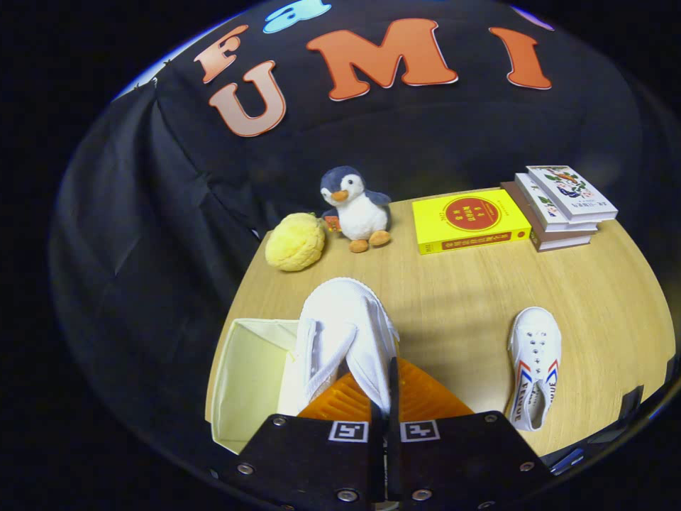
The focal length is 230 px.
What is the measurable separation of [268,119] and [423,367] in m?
0.867

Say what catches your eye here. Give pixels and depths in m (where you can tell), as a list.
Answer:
- open box (245, 376): 0.312 m
- white shoe (345, 333)
- table (462, 298): 0.366 m

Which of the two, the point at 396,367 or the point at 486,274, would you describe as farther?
the point at 486,274

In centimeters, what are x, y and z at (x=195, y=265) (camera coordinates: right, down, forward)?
(-64.2, 3.8, 87.9)

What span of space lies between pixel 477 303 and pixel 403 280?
153mm

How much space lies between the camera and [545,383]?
155mm

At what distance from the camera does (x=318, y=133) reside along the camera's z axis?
628 millimetres

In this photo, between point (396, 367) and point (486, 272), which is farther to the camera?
point (486, 272)

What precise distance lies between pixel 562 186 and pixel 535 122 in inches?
10.05

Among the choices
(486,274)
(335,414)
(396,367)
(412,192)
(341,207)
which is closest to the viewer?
(335,414)

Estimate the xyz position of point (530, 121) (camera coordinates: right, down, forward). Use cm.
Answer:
(49.1, -45.2, 37.4)

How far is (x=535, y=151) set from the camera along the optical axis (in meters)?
0.437

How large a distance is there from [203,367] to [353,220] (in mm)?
948

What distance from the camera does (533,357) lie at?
0.645ft

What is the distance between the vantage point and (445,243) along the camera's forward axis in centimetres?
43.9

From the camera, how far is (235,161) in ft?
2.641

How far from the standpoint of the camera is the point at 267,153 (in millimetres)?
743

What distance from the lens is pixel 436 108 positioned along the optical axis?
46.3cm
